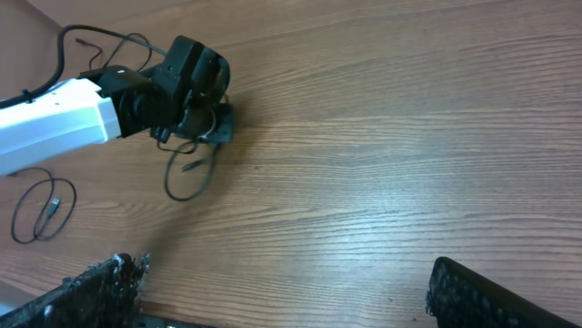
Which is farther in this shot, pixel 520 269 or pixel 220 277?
pixel 220 277

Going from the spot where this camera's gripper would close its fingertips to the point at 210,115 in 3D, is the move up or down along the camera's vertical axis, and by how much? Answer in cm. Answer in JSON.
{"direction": "up", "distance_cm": 10.6}

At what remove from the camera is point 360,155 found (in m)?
0.502

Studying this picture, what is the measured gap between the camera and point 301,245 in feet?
1.601

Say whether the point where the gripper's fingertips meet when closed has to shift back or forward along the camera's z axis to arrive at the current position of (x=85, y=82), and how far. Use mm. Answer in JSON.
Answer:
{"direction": "forward", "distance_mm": 220}

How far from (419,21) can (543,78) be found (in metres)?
0.220

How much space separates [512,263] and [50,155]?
563 millimetres

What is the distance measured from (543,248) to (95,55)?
1.085 m

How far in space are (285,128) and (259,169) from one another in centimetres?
9.2

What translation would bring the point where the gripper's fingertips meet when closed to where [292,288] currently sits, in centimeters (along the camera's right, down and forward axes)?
(0.7, 16.7, 37.7)

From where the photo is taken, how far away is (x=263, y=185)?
1.783ft

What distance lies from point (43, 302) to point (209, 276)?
19.65 inches

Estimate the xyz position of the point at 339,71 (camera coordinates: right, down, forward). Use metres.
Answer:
(0.099, -0.174, 0.566)

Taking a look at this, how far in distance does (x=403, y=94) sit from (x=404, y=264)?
28.1 centimetres

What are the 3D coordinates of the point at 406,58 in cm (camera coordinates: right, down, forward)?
(21.2, -18.6, 52.9)

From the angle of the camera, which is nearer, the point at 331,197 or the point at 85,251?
the point at 331,197

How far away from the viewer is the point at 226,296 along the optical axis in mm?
502

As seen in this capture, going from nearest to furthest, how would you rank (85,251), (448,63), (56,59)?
1. (448,63)
2. (85,251)
3. (56,59)

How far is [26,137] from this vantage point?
0.268 m

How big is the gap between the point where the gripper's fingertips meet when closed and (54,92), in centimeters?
32.6

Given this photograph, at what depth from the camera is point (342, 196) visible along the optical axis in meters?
0.490

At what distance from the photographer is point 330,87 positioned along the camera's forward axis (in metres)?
0.560

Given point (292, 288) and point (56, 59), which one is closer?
point (292, 288)

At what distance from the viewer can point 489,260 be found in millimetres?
400

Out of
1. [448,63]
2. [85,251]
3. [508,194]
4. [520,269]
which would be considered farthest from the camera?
[85,251]

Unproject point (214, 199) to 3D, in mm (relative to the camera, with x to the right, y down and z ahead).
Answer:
(-143, 70, 568)

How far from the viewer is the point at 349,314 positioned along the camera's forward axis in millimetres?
435
